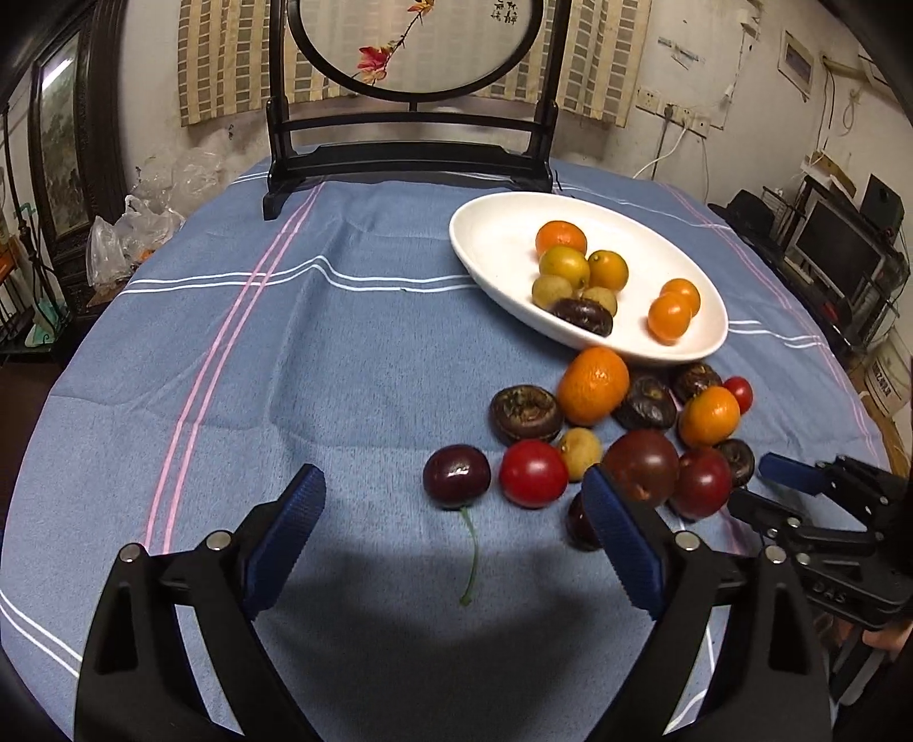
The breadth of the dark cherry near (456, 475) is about 3.0 centimeters.
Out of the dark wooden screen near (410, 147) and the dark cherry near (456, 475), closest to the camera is the dark cherry.
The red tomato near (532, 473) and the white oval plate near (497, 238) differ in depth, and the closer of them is the red tomato.
